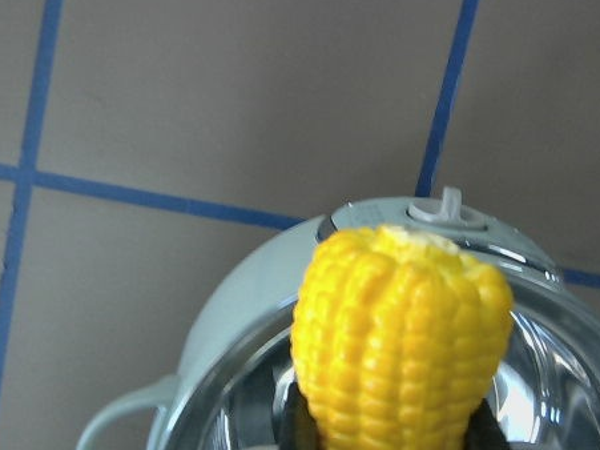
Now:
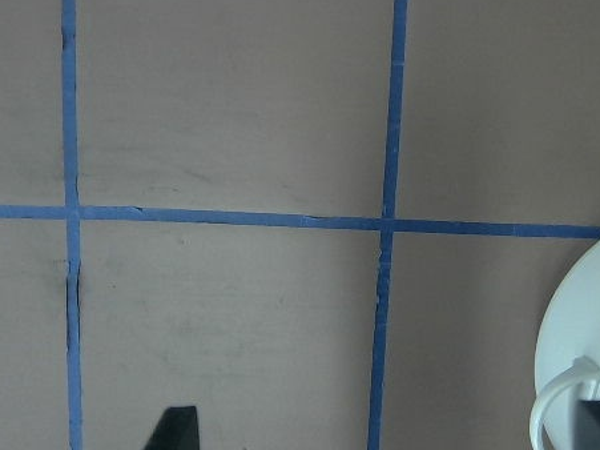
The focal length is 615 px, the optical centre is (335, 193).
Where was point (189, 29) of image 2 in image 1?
out of view
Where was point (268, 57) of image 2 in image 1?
out of view
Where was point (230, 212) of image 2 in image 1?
out of view
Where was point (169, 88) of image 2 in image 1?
out of view
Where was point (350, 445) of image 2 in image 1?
out of view
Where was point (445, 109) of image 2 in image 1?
[113, 42]
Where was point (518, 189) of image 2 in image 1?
[197, 159]
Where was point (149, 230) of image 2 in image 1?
out of view
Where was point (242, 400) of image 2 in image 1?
out of view
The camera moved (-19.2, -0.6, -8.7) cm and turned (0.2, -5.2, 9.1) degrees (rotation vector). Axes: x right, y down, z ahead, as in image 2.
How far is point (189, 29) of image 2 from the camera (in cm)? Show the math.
In image 1: out of view, so can't triangulate
Estimated depth: about 44.9 cm
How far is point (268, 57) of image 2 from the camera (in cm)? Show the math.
In image 1: out of view, so can't triangulate
Estimated depth: about 45.3 cm
